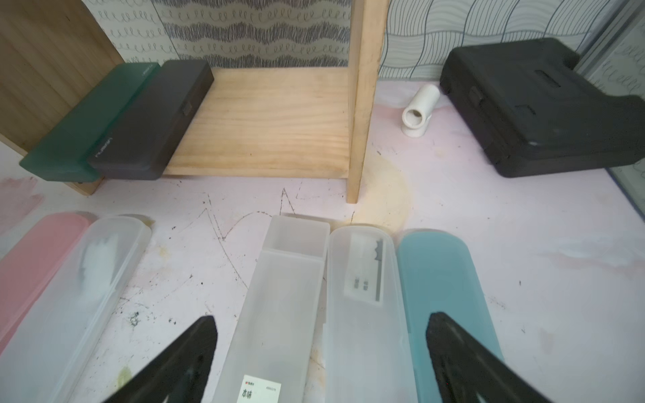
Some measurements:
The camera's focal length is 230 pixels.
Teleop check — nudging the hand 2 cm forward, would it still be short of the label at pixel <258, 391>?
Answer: Yes.
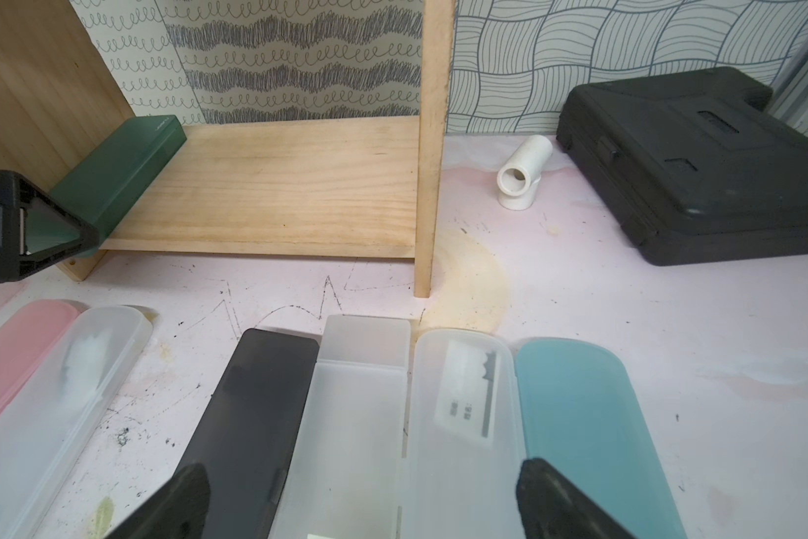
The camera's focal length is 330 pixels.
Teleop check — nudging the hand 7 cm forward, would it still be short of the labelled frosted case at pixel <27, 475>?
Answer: Yes.
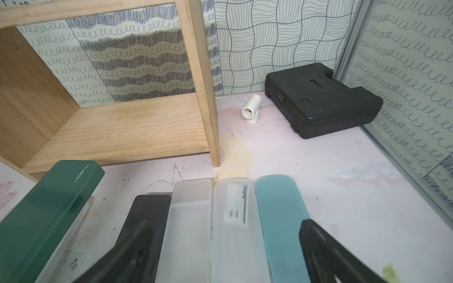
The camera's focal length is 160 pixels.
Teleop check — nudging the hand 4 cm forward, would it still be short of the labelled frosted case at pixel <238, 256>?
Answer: Yes.
